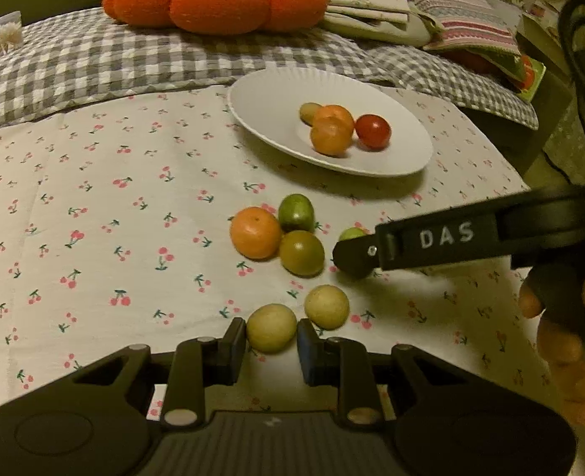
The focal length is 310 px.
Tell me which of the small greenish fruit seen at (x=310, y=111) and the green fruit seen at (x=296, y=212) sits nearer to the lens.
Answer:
The green fruit is in front.
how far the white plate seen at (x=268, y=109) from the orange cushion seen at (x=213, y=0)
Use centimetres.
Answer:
Looks like 16.9cm.
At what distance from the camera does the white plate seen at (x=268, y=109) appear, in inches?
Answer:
The camera is 12.0in from the white plate seen at (x=268, y=109).
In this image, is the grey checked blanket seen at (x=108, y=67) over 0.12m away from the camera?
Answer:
Yes.
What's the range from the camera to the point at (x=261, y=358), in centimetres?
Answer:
About 16.6cm.
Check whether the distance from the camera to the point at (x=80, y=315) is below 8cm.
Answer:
No.
